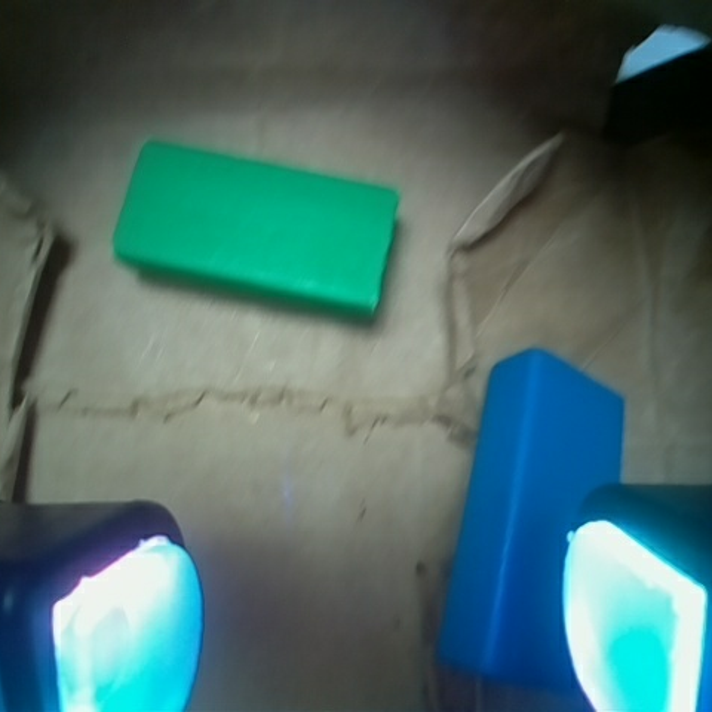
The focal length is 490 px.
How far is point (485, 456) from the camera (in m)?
0.10
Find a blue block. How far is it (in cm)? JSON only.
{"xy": [530, 519], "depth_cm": 9.1}
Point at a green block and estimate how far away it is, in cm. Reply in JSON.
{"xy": [258, 226], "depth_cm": 11.1}
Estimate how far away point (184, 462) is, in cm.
11.7
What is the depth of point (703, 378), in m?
0.12
